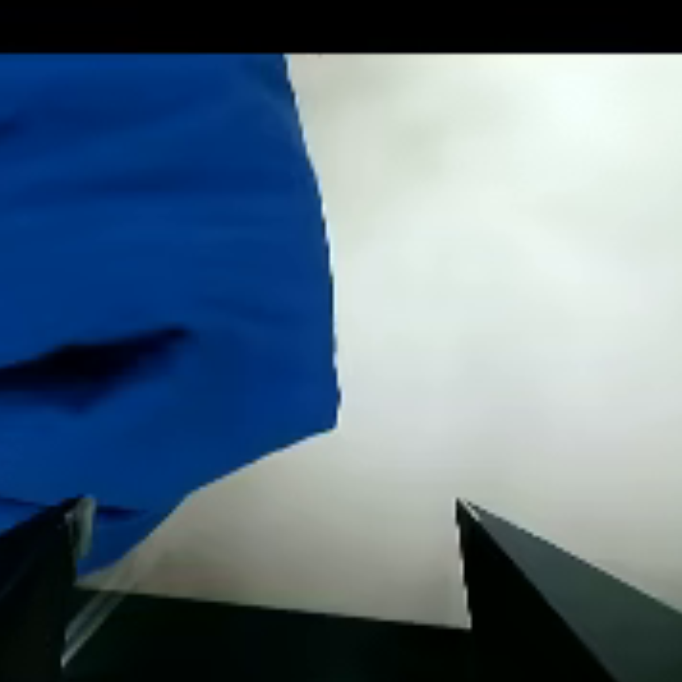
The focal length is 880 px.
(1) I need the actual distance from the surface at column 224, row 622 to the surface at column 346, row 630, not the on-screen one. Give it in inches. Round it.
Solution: about 2 inches
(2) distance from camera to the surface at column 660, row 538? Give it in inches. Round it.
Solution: about 12 inches
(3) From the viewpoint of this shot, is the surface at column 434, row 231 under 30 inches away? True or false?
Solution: true
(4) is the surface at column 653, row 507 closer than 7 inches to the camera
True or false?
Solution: false
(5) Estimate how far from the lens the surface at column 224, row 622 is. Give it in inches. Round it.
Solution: about 13 inches
